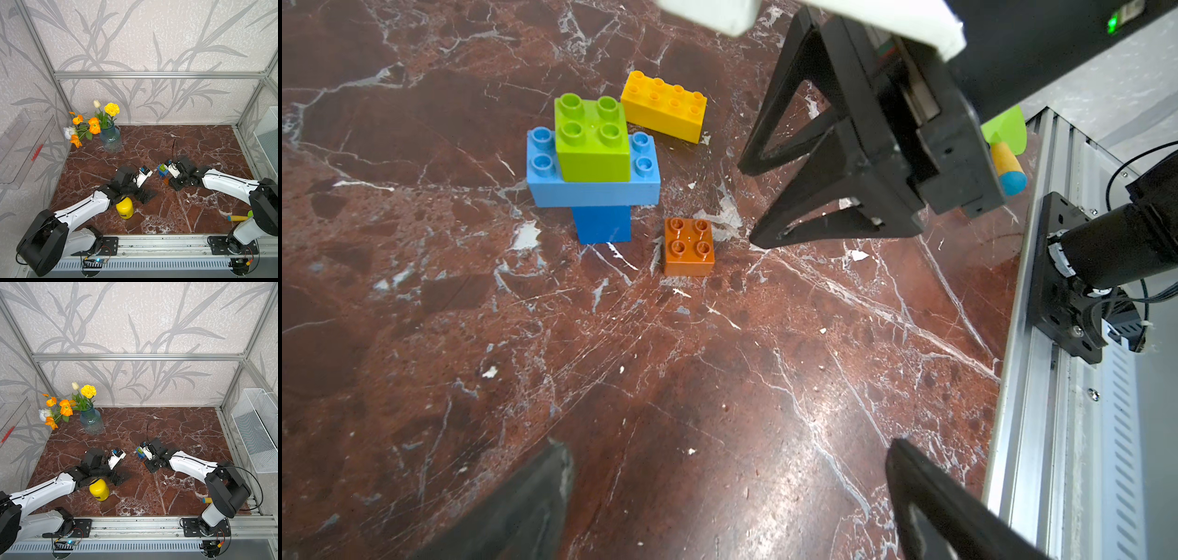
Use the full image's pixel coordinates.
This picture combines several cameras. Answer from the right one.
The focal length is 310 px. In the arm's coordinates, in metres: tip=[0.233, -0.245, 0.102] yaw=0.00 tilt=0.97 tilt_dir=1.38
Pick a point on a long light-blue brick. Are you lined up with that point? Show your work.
Long light-blue brick: at (593, 190)
Spot straight below the gripper: (686, 453)
Gap right in the picture ≈ -0.063 m
Gap up in the picture ≈ 0.115 m
Picture right, in the arm's axes = (cos(yaw), sin(yaw)) = (cos(0.00), sin(0.00)) = (1.000, 0.000)
Picture up, in the arm's axes = (-sin(yaw), cos(yaw)) = (0.000, 1.000)
Move = gap right * picture right + gap up * picture up = -0.063 * (1.000, 0.000) + 0.115 * (0.000, 1.000) = (-0.063, 0.115) m
New position = tip + move = (0.233, -0.245) + (-0.063, 0.115) = (0.170, -0.130) m
Length of the move = sqrt((-0.063)^2 + 0.115^2) = 0.131 m
Lined up (within 0.02 m)? 0.131 >= 0.02, so no
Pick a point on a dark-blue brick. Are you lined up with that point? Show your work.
Dark-blue brick: at (602, 223)
Spot straight below the gripper: (686, 453)
Gap right in the picture ≈ -0.061 m
Gap up in the picture ≈ 0.118 m
Picture right, in the arm's axes = (cos(yaw), sin(yaw)) = (cos(0.00), sin(0.00)) = (1.000, 0.000)
Picture up, in the arm's axes = (-sin(yaw), cos(yaw)) = (0.000, 1.000)
Move = gap right * picture right + gap up * picture up = -0.061 * (1.000, 0.000) + 0.118 * (0.000, 1.000) = (-0.061, 0.118) m
New position = tip + move = (0.233, -0.245) + (-0.061, 0.118) = (0.172, -0.127) m
Length of the move = sqrt((-0.061)^2 + 0.118^2) = 0.133 m
Lined up (within 0.02 m)? 0.133 >= 0.02, so no
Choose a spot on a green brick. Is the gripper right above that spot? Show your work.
Green brick: at (593, 139)
Spot straight below the gripper: (686, 453)
Gap right in the picture ≈ -0.062 m
Gap up in the picture ≈ 0.123 m
Picture right, in the arm's axes = (cos(yaw), sin(yaw)) = (cos(0.00), sin(0.00)) = (1.000, 0.000)
Picture up, in the arm's axes = (-sin(yaw), cos(yaw)) = (0.000, 1.000)
Move = gap right * picture right + gap up * picture up = -0.062 * (1.000, 0.000) + 0.123 * (0.000, 1.000) = (-0.062, 0.123) m
New position = tip + move = (0.233, -0.245) + (-0.062, 0.123) = (0.171, -0.122) m
Length of the move = sqrt((-0.062)^2 + 0.123^2) = 0.138 m
Lined up (within 0.02 m)? 0.138 >= 0.02, so no
